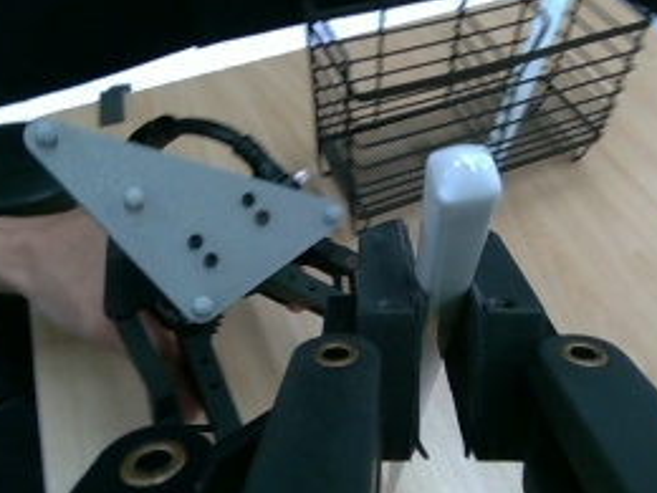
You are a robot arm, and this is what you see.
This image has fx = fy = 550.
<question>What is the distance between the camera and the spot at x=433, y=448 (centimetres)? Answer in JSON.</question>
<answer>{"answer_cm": 29.7}</answer>
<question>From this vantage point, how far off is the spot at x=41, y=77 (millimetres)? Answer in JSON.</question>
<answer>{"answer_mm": 1201}</answer>
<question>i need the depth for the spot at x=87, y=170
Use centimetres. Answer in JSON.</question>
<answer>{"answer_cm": 16.1}</answer>
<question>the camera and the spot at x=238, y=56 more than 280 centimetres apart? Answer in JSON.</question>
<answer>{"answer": false}</answer>
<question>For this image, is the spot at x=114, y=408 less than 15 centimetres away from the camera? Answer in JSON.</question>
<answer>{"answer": false}</answer>
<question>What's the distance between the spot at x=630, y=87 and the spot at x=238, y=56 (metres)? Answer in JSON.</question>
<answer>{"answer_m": 1.073}</answer>
